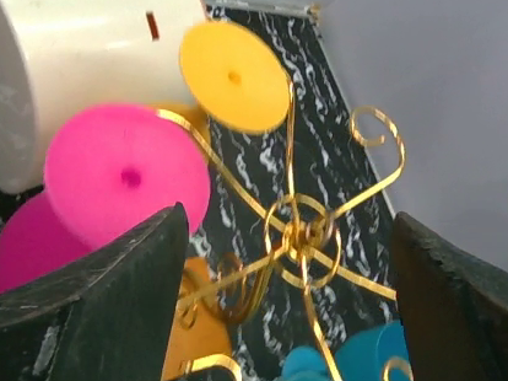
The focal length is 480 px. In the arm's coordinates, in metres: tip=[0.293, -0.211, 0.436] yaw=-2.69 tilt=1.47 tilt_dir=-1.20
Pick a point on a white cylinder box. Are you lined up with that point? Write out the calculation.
White cylinder box: pixel (53, 11)
Spot straight below the gripper: (11, 375)
Gap right in the picture: about -0.078 m (measured parallel to the ground, though from here the point appears right of the landing spot)
Gap up in the picture: about 0.202 m
Picture right, in the arm's axes = (cos(yaw), sin(yaw)) = (cos(-2.69), sin(-2.69)) = (-0.900, -0.436)
Picture up, in the arm's axes = (-sin(yaw), cos(yaw)) = (0.436, -0.900)
Move = gap right * picture right + gap up * picture up = -0.078 * (-0.900, -0.436) + 0.202 * (0.436, -0.900) = (0.158, -0.148) m
Target = tip + move = (0.293, -0.211) + (0.158, -0.148) = (0.451, -0.359) m
Distance to move = sqrt(0.158^2 + (-0.148)^2) = 0.216 m
Lined up (within 0.02 m)? 0.216 >= 0.02, so no
